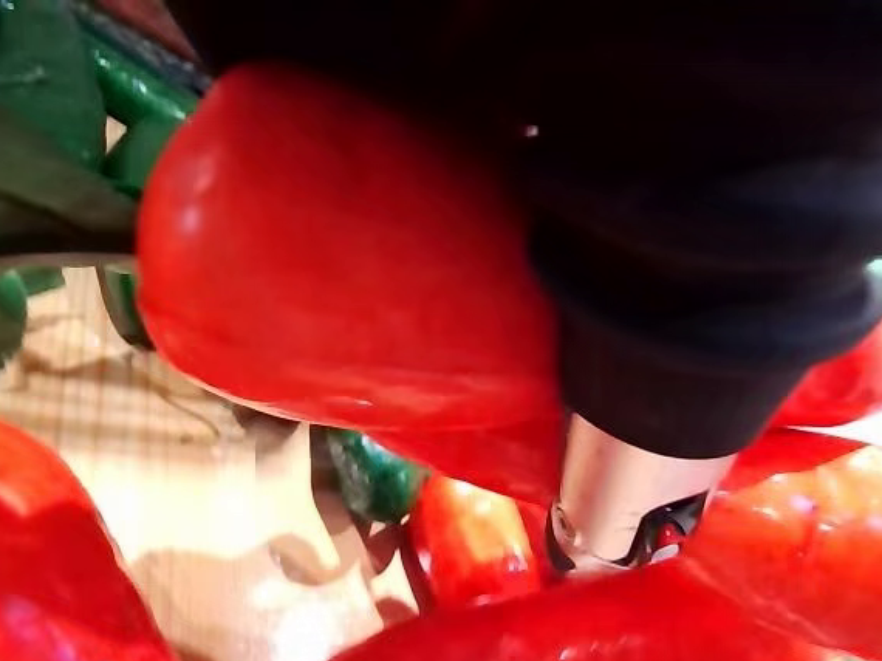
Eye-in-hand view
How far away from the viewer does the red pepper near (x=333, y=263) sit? 2.7 inches.
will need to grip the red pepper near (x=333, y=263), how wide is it 2.5 inches.
